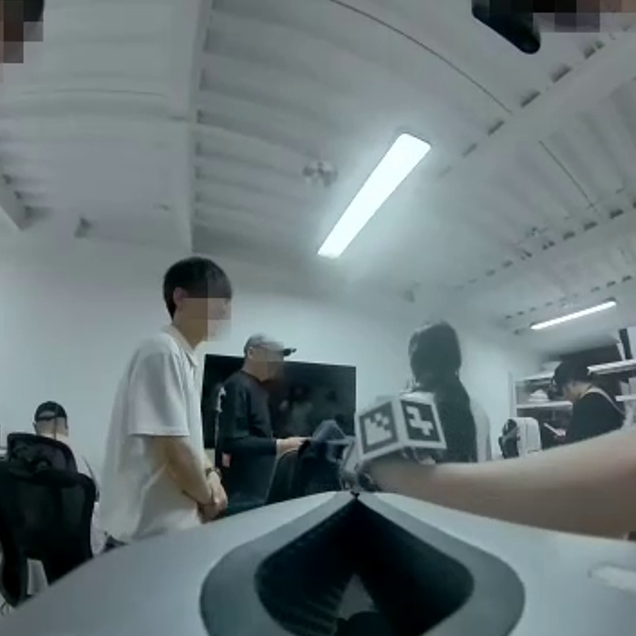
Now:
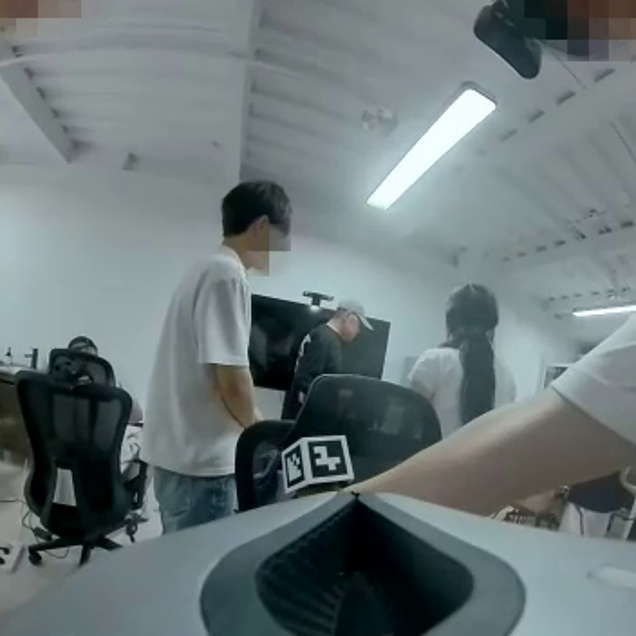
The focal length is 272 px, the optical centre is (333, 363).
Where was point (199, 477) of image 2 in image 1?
hidden
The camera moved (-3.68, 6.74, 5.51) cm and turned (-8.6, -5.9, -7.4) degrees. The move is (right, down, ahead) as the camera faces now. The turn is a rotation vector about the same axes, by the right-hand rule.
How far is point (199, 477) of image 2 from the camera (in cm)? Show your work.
Same point in image 1: hidden, so can't triangulate
Estimated depth ≈ 77.3 cm
